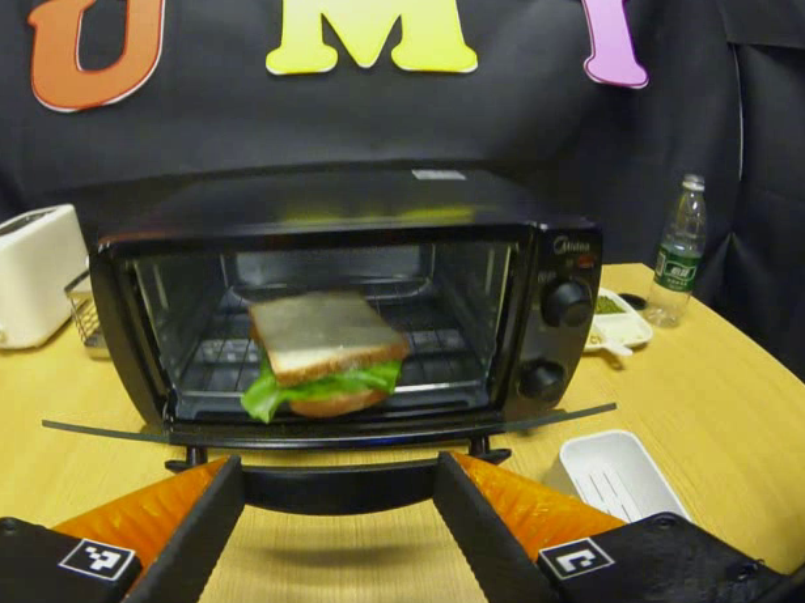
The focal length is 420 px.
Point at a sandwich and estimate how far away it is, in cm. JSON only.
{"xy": [334, 351], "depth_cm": 27.0}
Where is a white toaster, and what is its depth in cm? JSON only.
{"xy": [20, 263], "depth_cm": 38.8}
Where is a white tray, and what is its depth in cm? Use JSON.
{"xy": [608, 472], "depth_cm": 23.0}
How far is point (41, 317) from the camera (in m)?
0.423
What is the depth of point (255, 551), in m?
0.212
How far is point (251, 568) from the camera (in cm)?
19.9
